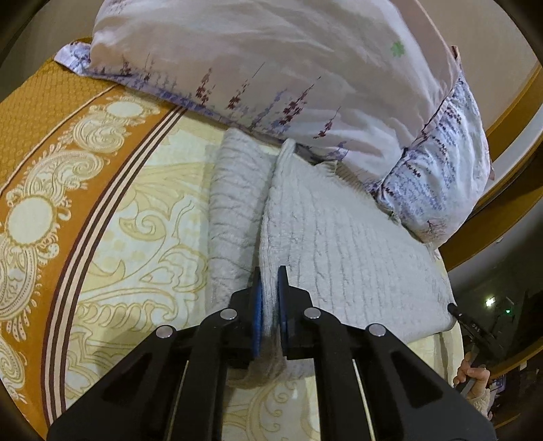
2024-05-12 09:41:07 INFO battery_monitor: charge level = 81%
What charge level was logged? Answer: The logged charge level was 81%.
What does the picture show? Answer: A black gripper is over a grey cloth lying on a yellow patterned bedspread, next to a pale floral pillow.
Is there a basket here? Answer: No, there's no basket.
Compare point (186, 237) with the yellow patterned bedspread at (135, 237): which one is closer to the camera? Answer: The yellow patterned bedspread at (135, 237).
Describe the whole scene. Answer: A grey, folded piece of cloth lies on a yellow bedspread with brown and orange patterned bands. A pale pillow with purple floral designs rests behind it. Black gripper fingers reach in from the bottom, touching or hovering over the cloth.
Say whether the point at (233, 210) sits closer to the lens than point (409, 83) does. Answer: Yes.
